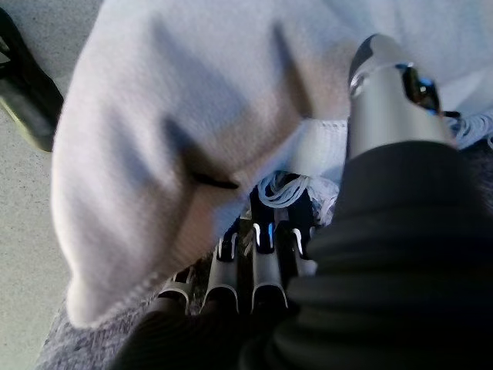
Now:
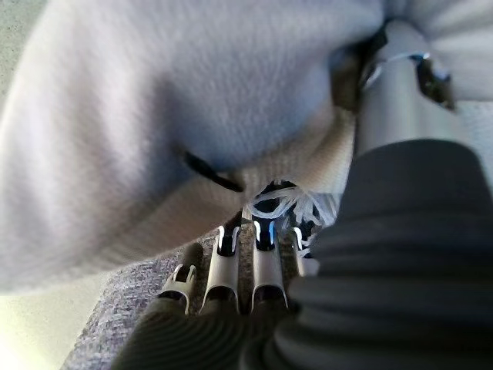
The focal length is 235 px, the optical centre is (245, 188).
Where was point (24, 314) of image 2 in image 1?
out of view
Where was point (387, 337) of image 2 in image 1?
on the gripper
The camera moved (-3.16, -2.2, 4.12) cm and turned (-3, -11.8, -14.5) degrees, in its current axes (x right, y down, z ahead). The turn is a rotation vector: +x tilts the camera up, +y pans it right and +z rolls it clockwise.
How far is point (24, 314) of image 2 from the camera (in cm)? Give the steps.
Match in image 1: out of view, so can't triangulate
Depth ≈ 49.8 cm
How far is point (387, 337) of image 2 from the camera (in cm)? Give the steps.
Match in image 1: it moves with the camera, so can't triangulate
Depth ≈ 4.0 cm
